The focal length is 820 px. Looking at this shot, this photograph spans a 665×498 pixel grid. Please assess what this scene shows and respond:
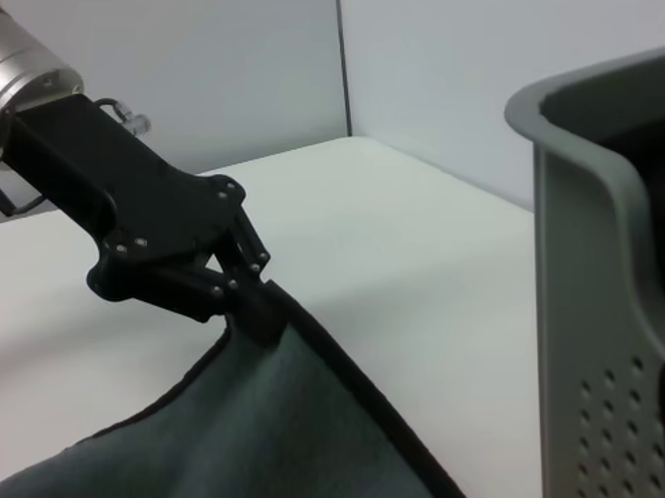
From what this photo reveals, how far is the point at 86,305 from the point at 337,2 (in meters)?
0.410

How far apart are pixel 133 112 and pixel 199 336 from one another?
12.04 inches

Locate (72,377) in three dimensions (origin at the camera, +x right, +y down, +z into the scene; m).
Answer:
(-0.161, 0.080, 0.511)

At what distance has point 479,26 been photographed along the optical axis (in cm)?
66.0

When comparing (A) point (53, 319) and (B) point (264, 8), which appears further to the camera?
(B) point (264, 8)

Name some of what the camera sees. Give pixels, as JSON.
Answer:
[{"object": "towel", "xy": [227, 485]}]

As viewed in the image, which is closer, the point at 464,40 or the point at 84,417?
the point at 84,417

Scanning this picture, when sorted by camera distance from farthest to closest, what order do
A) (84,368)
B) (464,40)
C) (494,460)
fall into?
(464,40) → (84,368) → (494,460)

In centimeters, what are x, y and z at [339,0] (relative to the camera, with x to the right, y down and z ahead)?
(0.7, -24.8, 82.2)

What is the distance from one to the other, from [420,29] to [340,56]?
134 mm

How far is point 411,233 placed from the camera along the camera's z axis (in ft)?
2.138

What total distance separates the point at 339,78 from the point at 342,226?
238mm

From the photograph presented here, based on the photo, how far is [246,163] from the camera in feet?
2.687

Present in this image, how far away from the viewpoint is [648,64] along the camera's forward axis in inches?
11.43

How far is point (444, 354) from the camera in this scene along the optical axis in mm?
498

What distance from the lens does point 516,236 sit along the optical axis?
634 mm

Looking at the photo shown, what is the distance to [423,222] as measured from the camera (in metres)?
0.669

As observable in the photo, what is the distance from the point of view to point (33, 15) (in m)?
0.693
